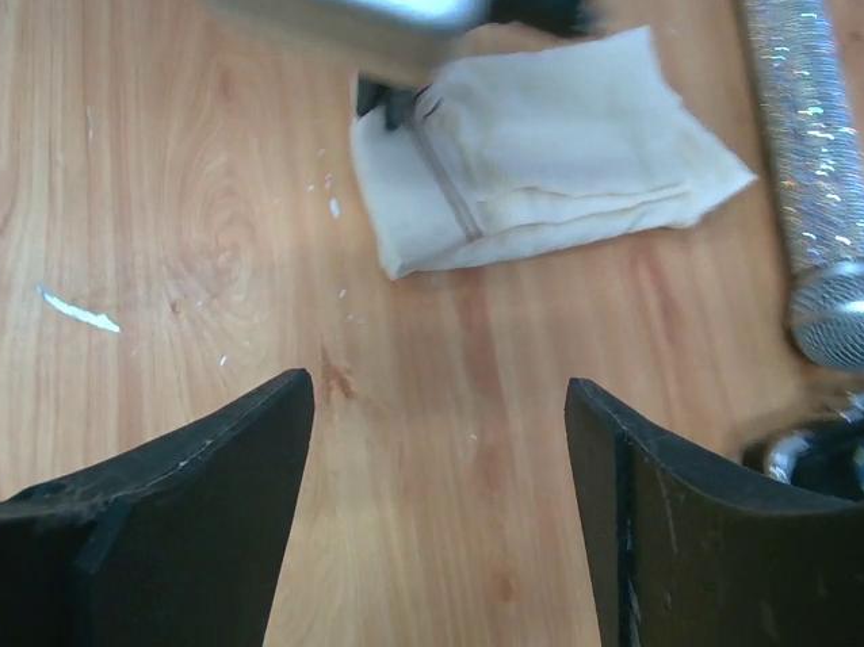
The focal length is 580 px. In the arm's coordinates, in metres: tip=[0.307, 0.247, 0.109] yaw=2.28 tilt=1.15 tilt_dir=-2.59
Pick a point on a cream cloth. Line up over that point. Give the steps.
Cream cloth: at (551, 156)
Spot straight below the gripper: (373, 418)
Offset right in the picture ≈ 0.081 m
Offset up in the picture ≈ 0.127 m
Picture right, in the arm's axes = (cos(yaw), sin(yaw)) = (cos(2.28), sin(2.28)) = (-0.651, 0.759)
Picture up, in the arm's axes = (-sin(yaw), cos(yaw)) = (-0.759, -0.651)
Move = offset right × picture right + offset up × picture up = 0.081 × (-0.651, 0.759) + 0.127 × (-0.759, -0.651) = (-0.149, -0.021) m
New position = tip + move = (0.307, 0.247) + (-0.149, -0.021) = (0.158, 0.226) m
Length of the move = √((-0.149)² + (-0.021)²) = 0.150 m
Lined up already (within 0.02 m)? 0.150 ≥ 0.02, so no
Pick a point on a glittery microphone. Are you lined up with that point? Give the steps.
Glittery microphone: at (851, 307)
Spot straight below the gripper: (373, 418)
Offset right in the picture ≈ 0.208 m
Offset up in the picture ≈ 0.049 m
Picture right, in the arm's axes = (cos(yaw), sin(yaw)) = (cos(2.28), sin(2.28)) = (-0.651, 0.759)
Picture up, in the arm's axes = (-sin(yaw), cos(yaw)) = (-0.759, -0.651)
Move = offset right × picture right + offset up × picture up = 0.208 × (-0.651, 0.759) + 0.049 × (-0.759, -0.651) = (-0.173, 0.126) m
New position = tip + move = (0.307, 0.247) + (-0.173, 0.126) = (0.134, 0.373) m
Length of the move = √((-0.173)² + 0.126²) = 0.214 m
Lined up (within 0.02 m)? 0.214 ≥ 0.02, so no
